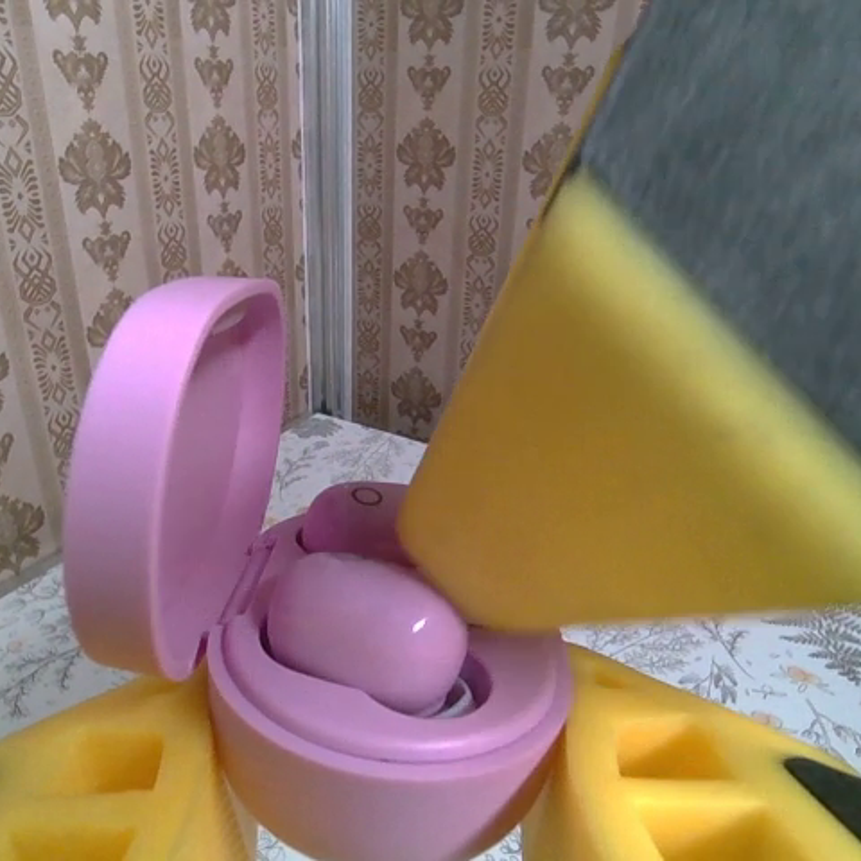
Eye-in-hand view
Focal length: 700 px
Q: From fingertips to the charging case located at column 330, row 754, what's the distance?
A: Roughly 34 mm.
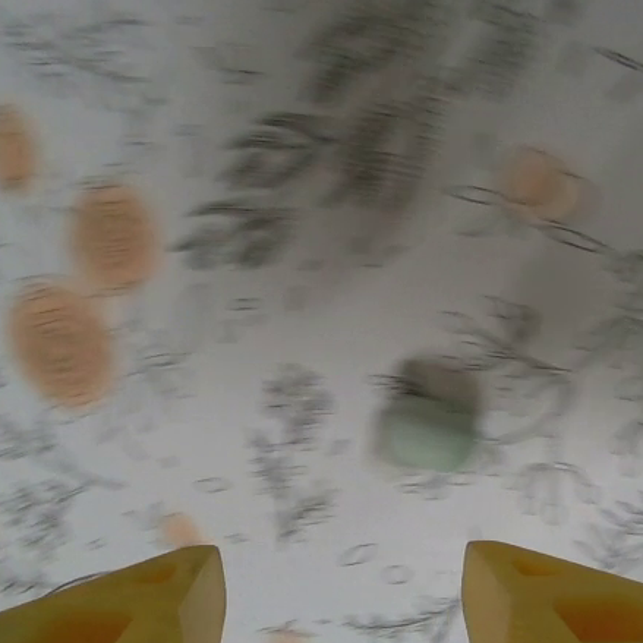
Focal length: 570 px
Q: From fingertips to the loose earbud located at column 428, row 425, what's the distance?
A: Roughly 46 mm.
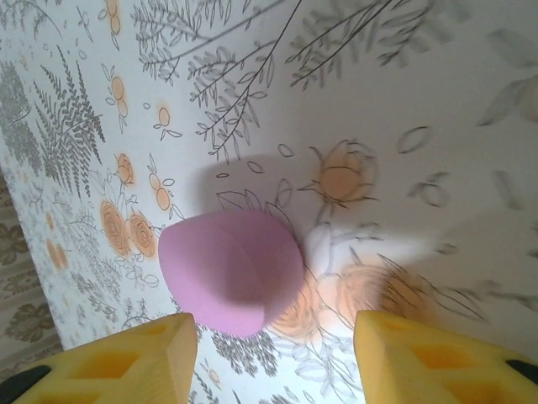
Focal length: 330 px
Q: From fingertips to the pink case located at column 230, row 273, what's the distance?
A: Roughly 20 mm.
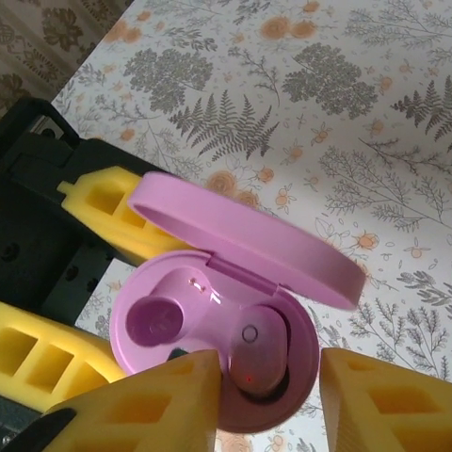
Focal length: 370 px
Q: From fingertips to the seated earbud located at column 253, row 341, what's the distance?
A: Roughly 9 mm.
